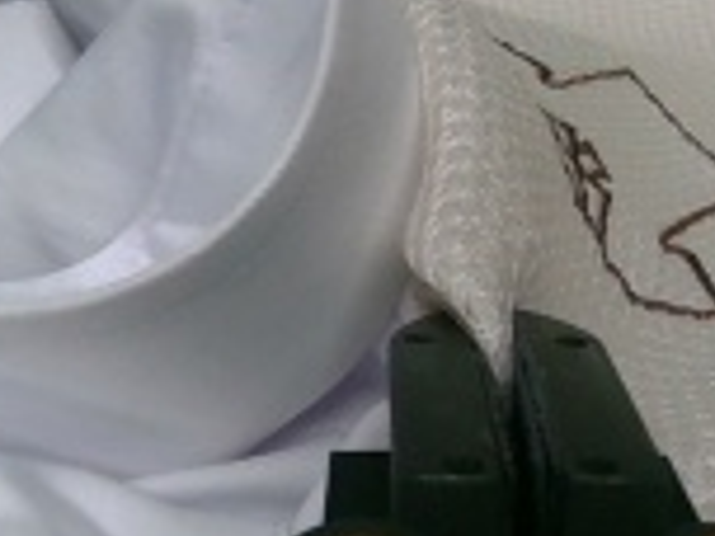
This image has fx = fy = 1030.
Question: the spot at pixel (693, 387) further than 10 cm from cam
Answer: Yes

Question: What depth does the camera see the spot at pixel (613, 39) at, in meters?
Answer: 0.269 m

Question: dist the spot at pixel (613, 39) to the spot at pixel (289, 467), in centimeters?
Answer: 16.3 cm

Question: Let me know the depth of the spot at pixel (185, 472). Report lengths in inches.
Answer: 6.2 in

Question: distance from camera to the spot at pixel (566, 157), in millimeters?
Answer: 245 mm

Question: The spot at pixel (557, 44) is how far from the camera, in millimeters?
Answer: 267 mm

